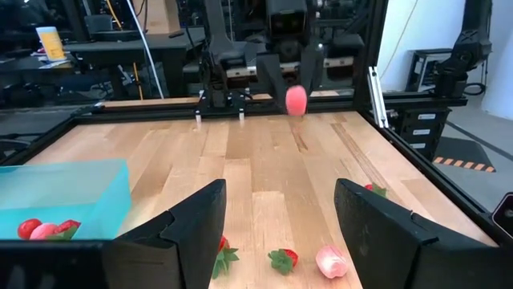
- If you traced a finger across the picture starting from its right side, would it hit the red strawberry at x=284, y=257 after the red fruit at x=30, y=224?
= no
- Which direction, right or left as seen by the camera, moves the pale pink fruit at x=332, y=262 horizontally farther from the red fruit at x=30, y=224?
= right
